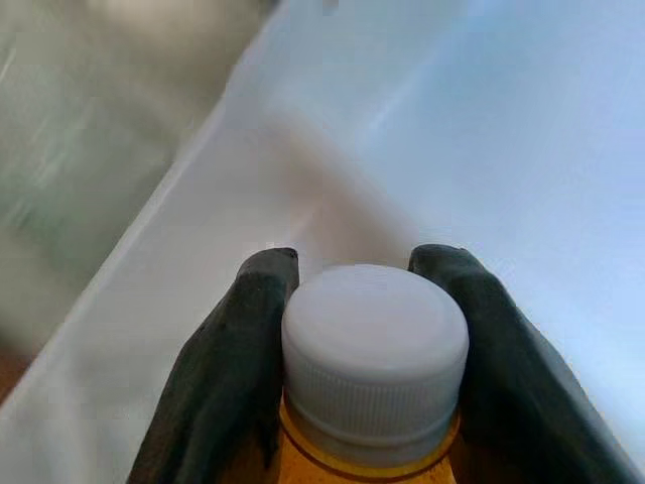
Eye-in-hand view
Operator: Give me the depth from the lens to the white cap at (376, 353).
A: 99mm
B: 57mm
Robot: B
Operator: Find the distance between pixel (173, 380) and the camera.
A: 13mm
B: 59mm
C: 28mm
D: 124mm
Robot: B
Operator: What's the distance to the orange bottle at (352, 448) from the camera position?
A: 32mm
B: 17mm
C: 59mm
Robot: C
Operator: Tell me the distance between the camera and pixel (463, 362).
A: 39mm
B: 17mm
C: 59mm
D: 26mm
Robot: C
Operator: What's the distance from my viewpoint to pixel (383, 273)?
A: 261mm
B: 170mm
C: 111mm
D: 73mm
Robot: D
